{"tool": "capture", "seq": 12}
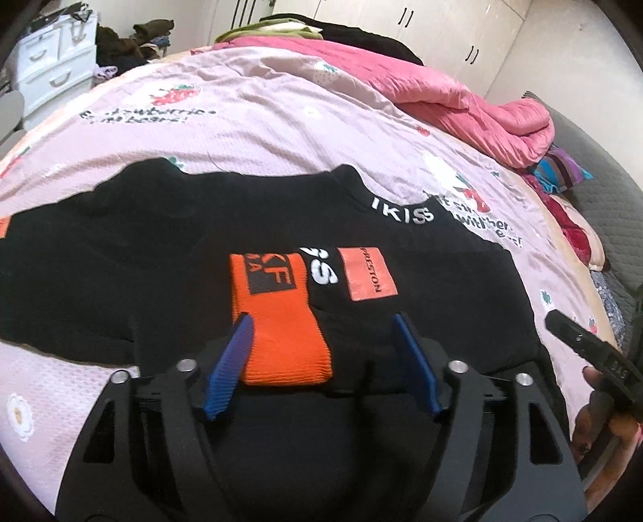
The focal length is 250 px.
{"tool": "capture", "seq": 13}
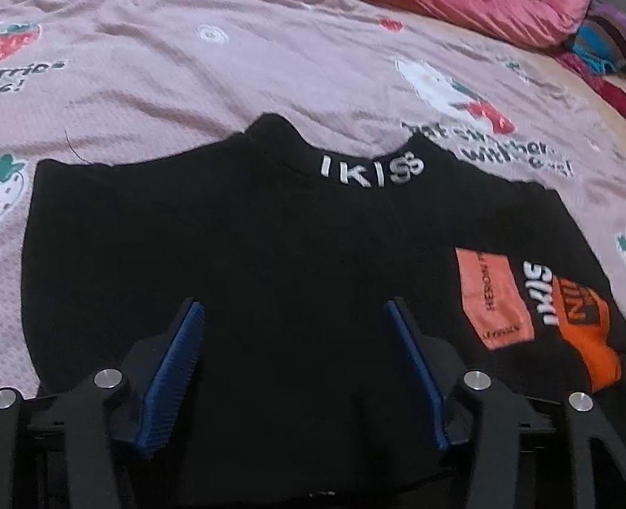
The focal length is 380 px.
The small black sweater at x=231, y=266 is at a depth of 17.6 centimetres.
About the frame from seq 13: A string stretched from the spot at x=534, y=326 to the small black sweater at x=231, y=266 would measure 17.7 centimetres.
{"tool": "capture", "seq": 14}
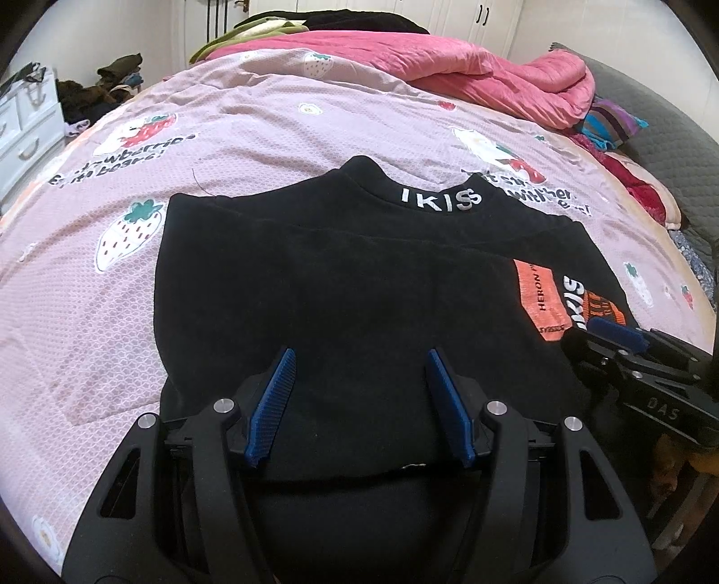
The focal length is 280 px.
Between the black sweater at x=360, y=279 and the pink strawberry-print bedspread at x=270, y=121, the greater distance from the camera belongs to the pink strawberry-print bedspread.
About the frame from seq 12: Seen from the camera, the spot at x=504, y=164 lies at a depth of 86.6 centimetres.
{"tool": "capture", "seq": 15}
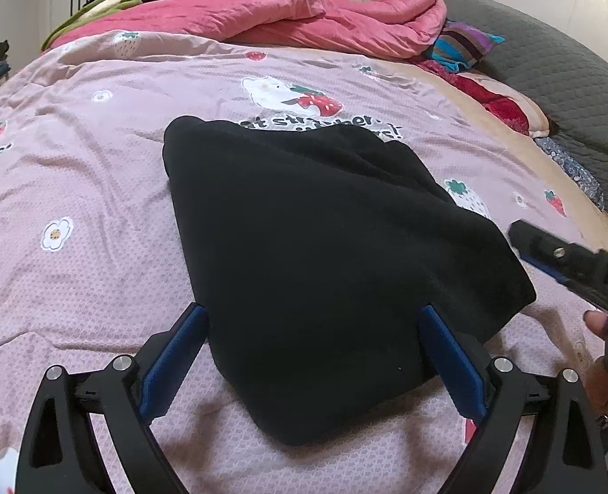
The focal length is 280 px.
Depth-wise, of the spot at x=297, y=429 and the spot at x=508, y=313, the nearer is the spot at x=297, y=429.
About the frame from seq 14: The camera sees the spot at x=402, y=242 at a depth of 17.8 centimetres.
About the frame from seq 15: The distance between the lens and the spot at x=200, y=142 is 18.8 centimetres.
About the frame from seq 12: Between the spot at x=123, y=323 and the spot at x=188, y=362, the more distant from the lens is the spot at x=123, y=323.
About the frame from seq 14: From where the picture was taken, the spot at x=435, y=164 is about 29.0 centimetres away.
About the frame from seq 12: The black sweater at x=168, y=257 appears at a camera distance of 13.8 centimetres.
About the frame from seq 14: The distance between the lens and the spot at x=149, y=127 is 27.9 centimetres.
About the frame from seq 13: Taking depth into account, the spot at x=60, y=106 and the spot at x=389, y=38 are 46.8 centimetres apart.
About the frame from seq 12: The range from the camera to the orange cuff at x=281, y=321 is 14.2 centimetres.
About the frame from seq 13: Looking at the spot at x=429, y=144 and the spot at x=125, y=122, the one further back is the spot at x=429, y=144.
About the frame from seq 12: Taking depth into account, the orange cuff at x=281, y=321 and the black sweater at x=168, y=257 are 8.4 centimetres apart.
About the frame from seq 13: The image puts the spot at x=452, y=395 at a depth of 7.6 centimetres.
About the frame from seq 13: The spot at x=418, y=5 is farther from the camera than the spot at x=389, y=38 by 24.0 centimetres.
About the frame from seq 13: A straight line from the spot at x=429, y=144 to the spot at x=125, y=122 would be 24.0 centimetres long.
